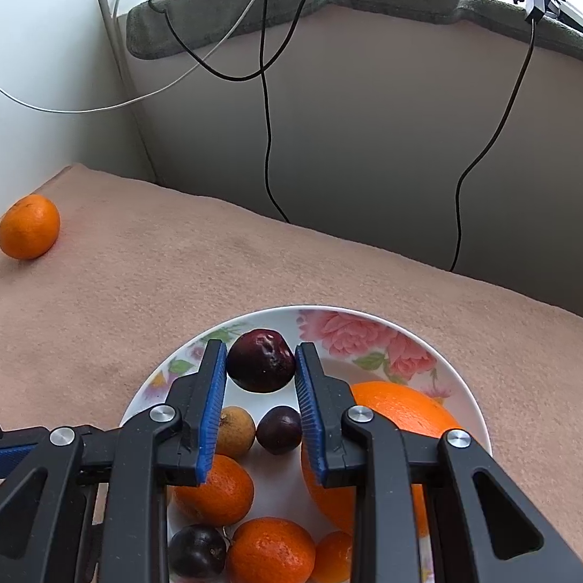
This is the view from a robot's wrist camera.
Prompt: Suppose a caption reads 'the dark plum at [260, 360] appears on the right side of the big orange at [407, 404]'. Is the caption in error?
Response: yes

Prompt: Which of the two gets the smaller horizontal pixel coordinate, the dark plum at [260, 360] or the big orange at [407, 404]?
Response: the dark plum

